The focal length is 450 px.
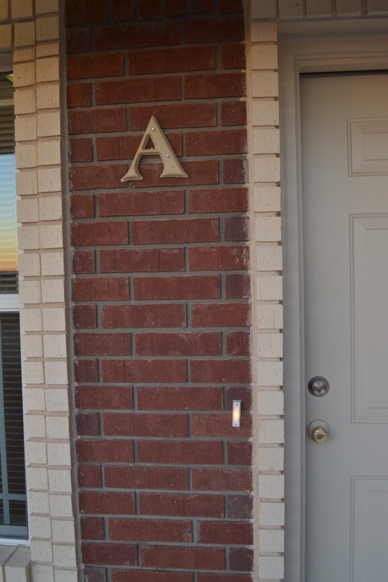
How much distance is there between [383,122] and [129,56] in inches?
42.7

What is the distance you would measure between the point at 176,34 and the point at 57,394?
1516 mm

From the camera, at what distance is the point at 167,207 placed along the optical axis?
5.84 feet

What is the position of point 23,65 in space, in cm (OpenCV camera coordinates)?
(-69, -91, 179)

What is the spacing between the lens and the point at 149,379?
183cm

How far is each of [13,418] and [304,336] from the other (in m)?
1.33

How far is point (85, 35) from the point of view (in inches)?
70.2

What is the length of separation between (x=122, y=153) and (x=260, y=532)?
1.61m

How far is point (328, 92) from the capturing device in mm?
1874

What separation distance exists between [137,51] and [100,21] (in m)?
0.20

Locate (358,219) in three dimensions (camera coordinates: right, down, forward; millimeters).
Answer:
(701, -306, 1904)

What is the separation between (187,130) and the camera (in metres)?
1.76

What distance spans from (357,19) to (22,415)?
2.13m

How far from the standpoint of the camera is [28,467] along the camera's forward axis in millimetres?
1893

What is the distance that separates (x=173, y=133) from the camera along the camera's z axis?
176 cm

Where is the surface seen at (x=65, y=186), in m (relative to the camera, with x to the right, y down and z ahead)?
(-0.52, -0.42, 1.81)

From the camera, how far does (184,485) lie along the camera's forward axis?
6.06 feet

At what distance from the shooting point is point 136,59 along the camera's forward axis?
5.79ft
